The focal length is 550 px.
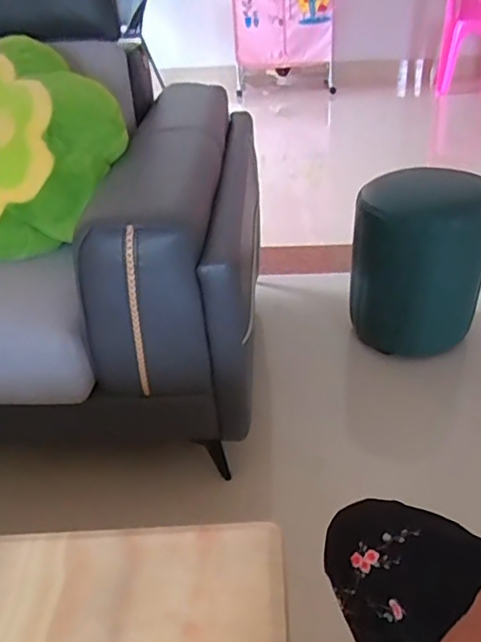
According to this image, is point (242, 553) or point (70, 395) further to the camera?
point (70, 395)

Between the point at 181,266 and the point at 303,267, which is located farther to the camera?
the point at 303,267

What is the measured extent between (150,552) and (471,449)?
72.23 inches

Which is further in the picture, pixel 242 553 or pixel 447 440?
pixel 447 440

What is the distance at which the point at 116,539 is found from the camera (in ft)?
1.717

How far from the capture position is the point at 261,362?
1946 mm

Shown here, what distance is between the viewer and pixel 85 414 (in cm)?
125.3

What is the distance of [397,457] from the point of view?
2019 mm

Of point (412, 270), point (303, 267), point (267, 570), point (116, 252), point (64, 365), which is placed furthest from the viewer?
point (303, 267)

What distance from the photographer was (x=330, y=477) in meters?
1.944

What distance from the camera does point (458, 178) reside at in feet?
4.761

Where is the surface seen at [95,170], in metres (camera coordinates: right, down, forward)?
(-0.273, -0.271, 1.173)

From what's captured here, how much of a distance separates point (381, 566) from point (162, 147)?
110.9 cm

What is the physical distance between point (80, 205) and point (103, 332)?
0.260 metres

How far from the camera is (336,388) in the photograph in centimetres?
197.6

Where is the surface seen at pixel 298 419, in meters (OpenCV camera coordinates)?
(0.213, 0.371, 1.956)

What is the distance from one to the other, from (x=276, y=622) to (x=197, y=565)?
0.094 meters

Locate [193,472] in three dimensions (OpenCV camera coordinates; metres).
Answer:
(-0.149, 0.505, 1.738)

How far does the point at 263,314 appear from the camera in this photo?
1.956m

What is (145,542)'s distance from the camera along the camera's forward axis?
0.517 meters

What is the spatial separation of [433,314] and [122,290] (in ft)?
3.524

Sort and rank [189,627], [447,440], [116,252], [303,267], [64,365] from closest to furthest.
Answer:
[189,627]
[116,252]
[64,365]
[447,440]
[303,267]

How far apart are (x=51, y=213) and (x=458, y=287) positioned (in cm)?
111.4
